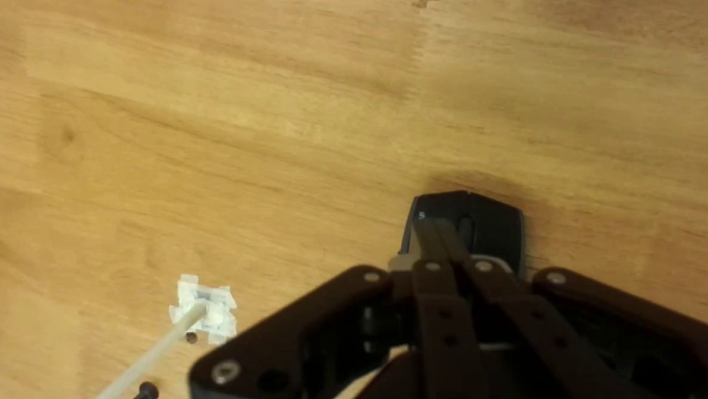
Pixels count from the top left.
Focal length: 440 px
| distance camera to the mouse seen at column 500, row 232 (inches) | 8.2 |
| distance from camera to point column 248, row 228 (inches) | 10.5 |
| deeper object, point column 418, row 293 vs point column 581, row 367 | point column 418, row 293 |
